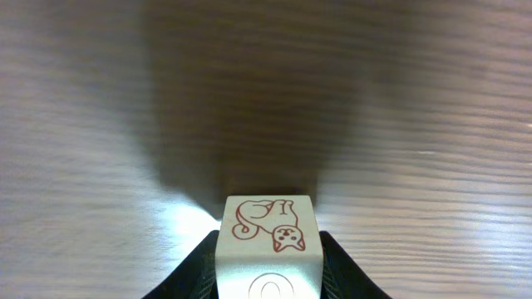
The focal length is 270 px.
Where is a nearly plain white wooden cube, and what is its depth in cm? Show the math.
Pixel: (268, 257)
Opposite edges: (216, 247), (321, 247)
Apparent size = 321 - 216 = 105 px
Actual size ≈ 3.0 cm
Distance from the camera = focal length × actual size / apparent size = 270 × 3.0 / 105 = 7.7 cm
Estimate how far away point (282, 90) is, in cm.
8.5
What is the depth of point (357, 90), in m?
0.087
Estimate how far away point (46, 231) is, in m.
0.097
